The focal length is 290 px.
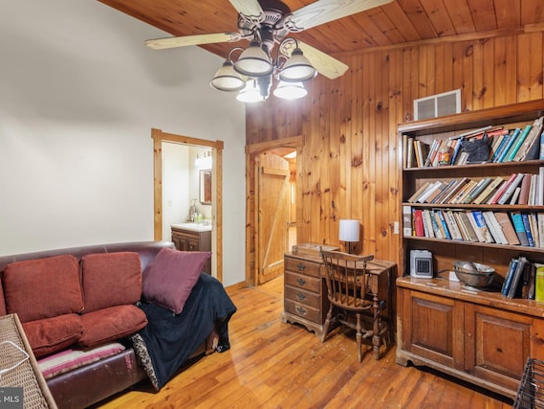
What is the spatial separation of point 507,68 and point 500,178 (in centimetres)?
87

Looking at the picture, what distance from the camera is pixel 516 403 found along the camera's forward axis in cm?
117

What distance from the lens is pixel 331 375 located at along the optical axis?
2237mm

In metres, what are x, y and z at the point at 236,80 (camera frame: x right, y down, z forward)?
(-0.24, -0.83, 1.92)

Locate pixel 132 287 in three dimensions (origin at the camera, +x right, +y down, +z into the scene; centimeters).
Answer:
(-119, 71, 239)

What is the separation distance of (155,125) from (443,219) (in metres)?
3.04

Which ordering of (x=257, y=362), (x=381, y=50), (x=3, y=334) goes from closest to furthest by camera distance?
(x=3, y=334)
(x=257, y=362)
(x=381, y=50)

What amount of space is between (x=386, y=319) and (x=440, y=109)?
199 cm

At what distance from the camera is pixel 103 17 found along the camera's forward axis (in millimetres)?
2830

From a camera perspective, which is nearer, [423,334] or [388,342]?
[423,334]

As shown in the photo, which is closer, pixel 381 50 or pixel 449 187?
pixel 449 187

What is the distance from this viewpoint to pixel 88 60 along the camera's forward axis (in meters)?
2.74

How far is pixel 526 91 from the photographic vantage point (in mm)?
2183

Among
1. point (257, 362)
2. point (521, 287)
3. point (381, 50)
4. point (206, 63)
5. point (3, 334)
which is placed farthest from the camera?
point (206, 63)

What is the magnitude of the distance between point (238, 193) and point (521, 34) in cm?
326

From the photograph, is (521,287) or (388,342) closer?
(521,287)

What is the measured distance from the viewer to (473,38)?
2.37m

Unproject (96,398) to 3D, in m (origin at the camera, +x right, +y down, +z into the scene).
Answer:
(-1.15, 1.26, 1.82)

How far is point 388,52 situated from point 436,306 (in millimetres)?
2344

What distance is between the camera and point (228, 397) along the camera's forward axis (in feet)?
6.53

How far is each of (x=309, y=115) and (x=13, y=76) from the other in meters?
2.87

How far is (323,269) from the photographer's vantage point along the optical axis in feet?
9.15

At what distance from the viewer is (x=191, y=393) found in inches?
79.8
